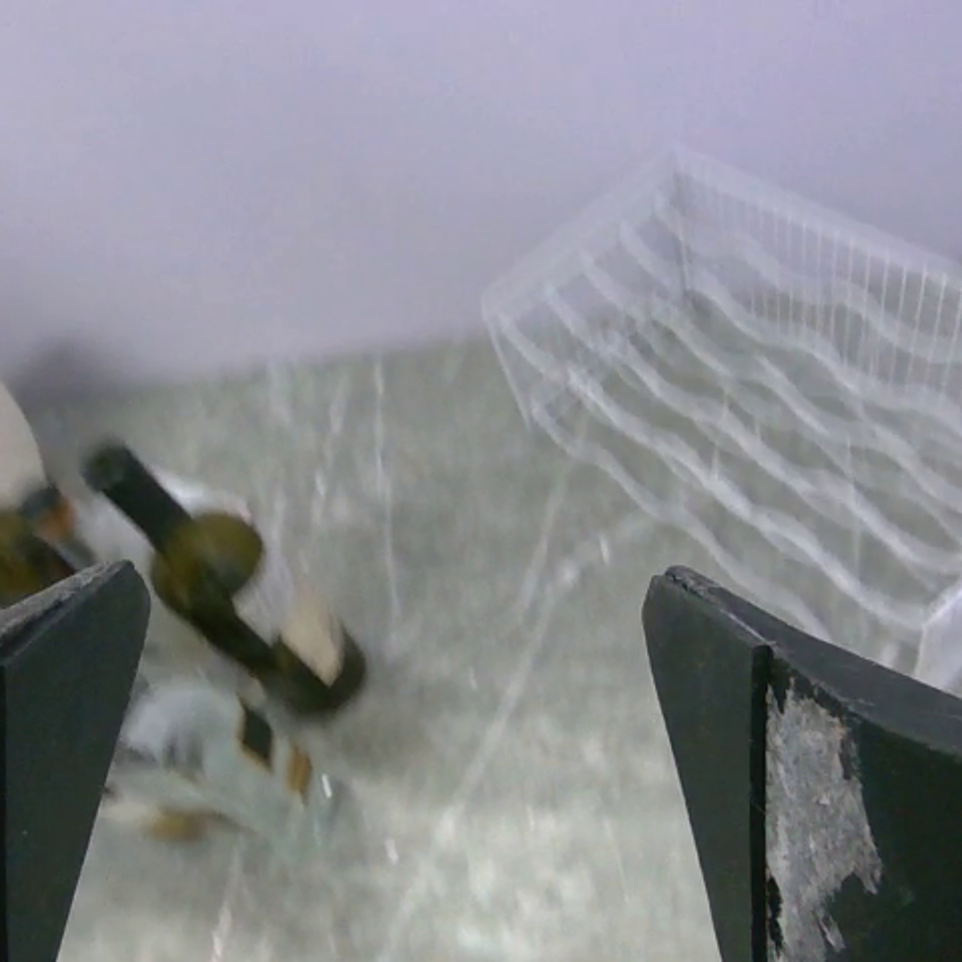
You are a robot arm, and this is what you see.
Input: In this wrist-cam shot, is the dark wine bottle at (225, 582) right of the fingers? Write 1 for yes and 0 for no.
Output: 0
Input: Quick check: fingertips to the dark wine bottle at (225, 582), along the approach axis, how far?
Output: 205mm forward.
